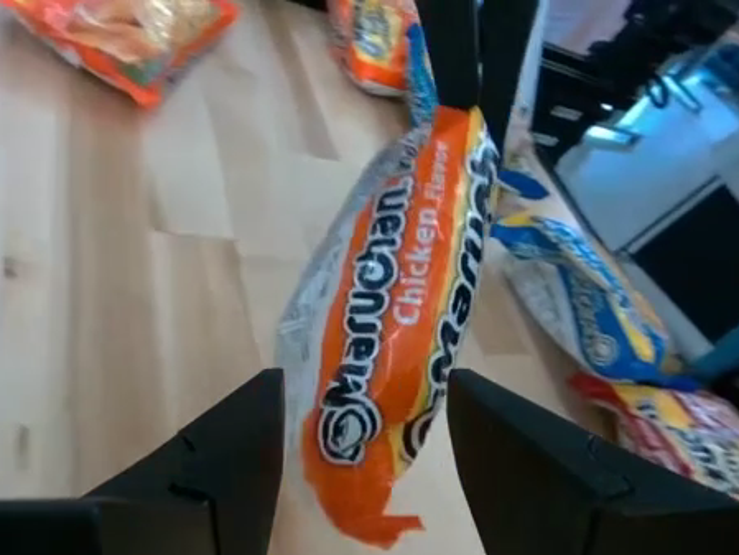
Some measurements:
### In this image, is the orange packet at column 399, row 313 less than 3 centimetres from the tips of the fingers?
yes

